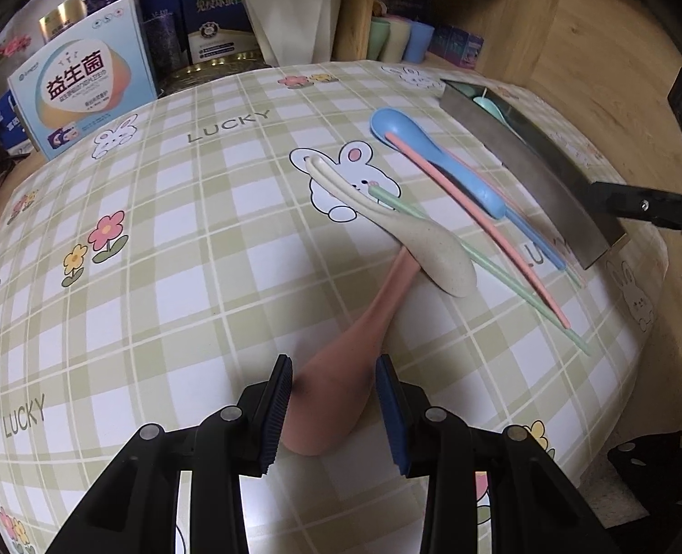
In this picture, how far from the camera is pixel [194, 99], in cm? Approximately 28.6 cm
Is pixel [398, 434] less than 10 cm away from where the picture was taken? Yes
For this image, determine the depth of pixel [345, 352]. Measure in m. Approximately 0.131 m
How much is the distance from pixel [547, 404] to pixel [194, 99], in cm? Approximately 49.0 cm
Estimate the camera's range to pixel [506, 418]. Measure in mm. Approximately 130 mm
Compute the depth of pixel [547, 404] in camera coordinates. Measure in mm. Approximately 134 mm
